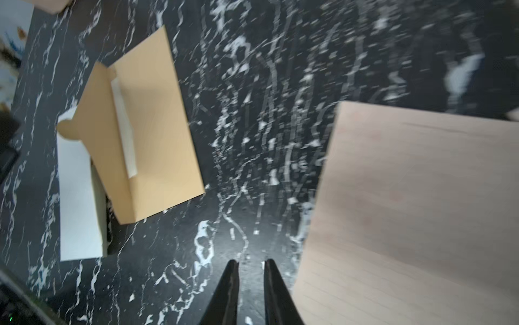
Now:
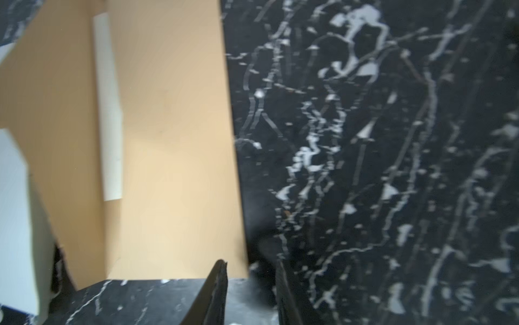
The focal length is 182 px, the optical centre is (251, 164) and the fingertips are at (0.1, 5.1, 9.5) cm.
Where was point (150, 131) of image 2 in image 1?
[147, 134]
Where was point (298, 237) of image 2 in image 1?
[225, 163]
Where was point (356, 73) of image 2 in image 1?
[239, 71]
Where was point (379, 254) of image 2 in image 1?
[262, 158]
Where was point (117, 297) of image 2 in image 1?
[142, 231]
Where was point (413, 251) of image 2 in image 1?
[277, 150]
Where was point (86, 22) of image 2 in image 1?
[107, 85]
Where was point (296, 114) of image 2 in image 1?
[215, 101]
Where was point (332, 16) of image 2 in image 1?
[224, 46]
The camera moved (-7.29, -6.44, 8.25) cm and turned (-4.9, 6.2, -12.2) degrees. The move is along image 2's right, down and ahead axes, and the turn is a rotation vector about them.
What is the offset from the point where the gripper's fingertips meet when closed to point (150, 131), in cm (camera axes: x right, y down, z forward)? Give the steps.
In image 1: (147, 134)
Lens distortion: small
Without the rotation = (147, 134) rotated by (4.9, -6.2, 12.2) degrees = (128, 89)
Disparity in y = 89 - 131 = -42 px
Pixels from centre = 89 - 164 = -75 px
Depth = (focal length × move down - pixels from centre × move ahead) / disparity = (182 × (-6.44) - (-75) × 8.25) / (-42) = (-1172.08 - (-618.75)) / (-42) = -553.33 / (-42) = 13.2 cm
Right of the camera ≈ -7.4 cm
Down from the camera ≈ -2.2 cm
From the fingertips = (right, down, depth) - fingertips = (-7.4, -2.2, 13.2) - (0.1, 5.1, 9.5) = (-7.5, -7.3, 3.7) cm
Between the fingers? no
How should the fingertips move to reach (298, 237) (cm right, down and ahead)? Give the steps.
In image 1: (225, 163)
Lens distortion: small
Without the rotation = (225, 163) rotated by (4.9, -6.2, 12.2) degrees = (207, 140)
Disparity in y = 140 - 237 = -97 px
Pixels from centre = 140 - 164 = -24 px
Depth = (focal length × move down - pixels from centre × move ahead) / disparity = (182 × (-6.44) - (-24) × 8.25) / (-97) = (-1172.08 - (-198)) / (-97) = -974.08 / (-97) = 10.0 cm
Right of the camera ≈ 2.6 cm
Down from the camera ≈ 3.7 cm
From the fingertips = (right, down, depth) - fingertips = (2.6, 3.7, 10.0) - (0.1, 5.1, 9.5) = (2.5, -1.4, 0.5) cm
Between the fingers? maybe
